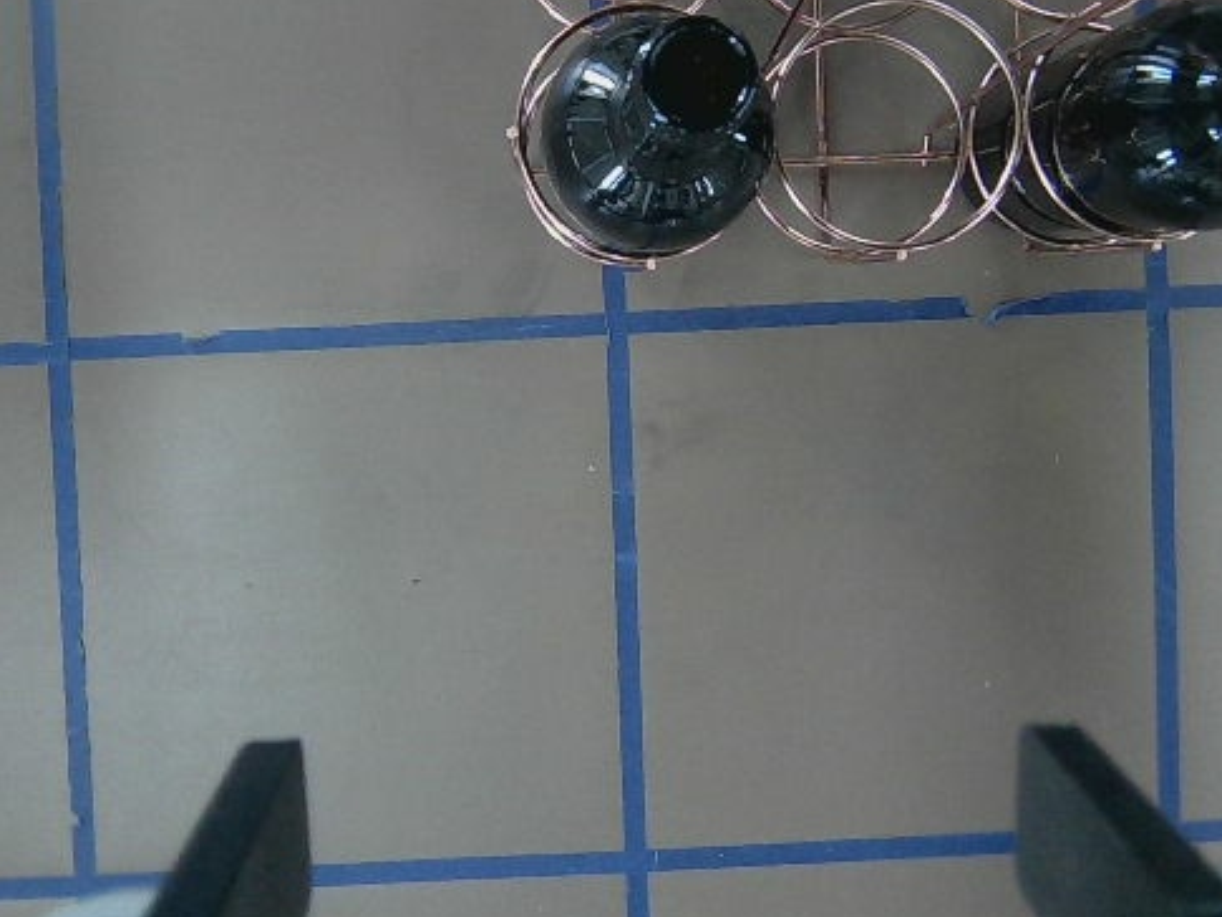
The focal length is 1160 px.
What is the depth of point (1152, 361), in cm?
51.3
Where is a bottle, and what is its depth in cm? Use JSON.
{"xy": [658, 114], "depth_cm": 25.6}
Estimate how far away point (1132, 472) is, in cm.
51.4
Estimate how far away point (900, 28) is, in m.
0.509
